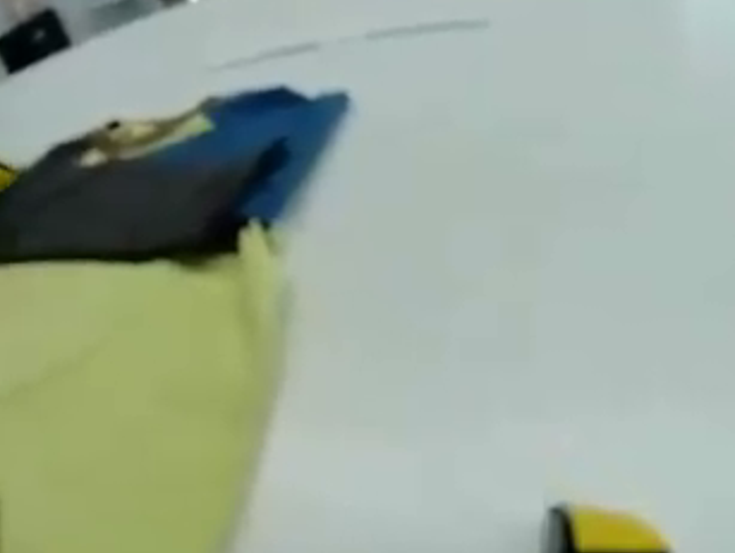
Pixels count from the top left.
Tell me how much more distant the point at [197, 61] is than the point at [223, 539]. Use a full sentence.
How much farther the point at [197, 61] is than the point at [223, 539] from the camera: 41.3cm.
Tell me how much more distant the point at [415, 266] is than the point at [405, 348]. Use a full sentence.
How much farther the point at [415, 266] is than the point at [405, 348] from the camera: 3.0cm.
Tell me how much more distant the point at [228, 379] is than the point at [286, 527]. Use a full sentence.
How much farther the point at [228, 379] is than the point at [286, 527] from the camera: 4.2cm.
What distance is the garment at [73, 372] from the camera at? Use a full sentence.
Looking through the camera, the garment at [73, 372] is about 19.4cm away.
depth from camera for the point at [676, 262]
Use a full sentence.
In this image, the depth of the point at [676, 262] is roughly 18.0cm.
